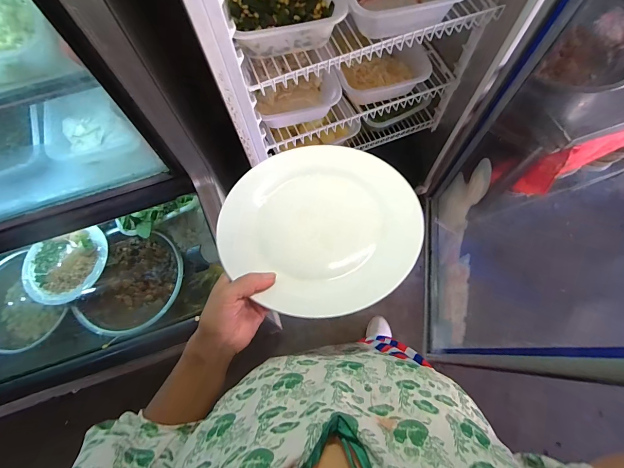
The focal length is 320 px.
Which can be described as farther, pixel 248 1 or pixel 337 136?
pixel 337 136

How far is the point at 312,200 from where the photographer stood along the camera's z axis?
431mm

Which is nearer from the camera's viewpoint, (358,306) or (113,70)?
(358,306)

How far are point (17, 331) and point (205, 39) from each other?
1.18 m

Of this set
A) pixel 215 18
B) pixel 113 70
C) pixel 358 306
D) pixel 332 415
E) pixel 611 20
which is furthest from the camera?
pixel 611 20

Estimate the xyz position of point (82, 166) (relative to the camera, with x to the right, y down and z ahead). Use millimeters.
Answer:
(-531, -155, 738)

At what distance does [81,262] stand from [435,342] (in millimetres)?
1103

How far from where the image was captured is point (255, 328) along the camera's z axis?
1.237 ft

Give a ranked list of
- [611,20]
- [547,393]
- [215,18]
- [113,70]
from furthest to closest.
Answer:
[547,393], [611,20], [113,70], [215,18]

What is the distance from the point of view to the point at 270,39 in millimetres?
537

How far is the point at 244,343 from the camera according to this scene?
0.36m

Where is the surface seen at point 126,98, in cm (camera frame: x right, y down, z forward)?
(-30.1, -22.0, 51.8)

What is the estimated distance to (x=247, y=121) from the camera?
1.819ft

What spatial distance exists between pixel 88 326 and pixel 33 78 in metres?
0.66

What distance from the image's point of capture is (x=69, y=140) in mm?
782

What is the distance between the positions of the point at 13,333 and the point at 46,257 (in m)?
0.30

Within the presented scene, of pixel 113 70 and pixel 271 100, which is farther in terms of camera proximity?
pixel 271 100

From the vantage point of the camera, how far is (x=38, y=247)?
98.3 centimetres

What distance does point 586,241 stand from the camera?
1.47 meters

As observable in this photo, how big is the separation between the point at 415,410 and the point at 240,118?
48.6cm

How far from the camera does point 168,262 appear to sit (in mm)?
1008

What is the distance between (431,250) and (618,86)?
0.61 metres

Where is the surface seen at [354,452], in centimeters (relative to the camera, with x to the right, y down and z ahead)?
(3.0, 15.6, 22.7)
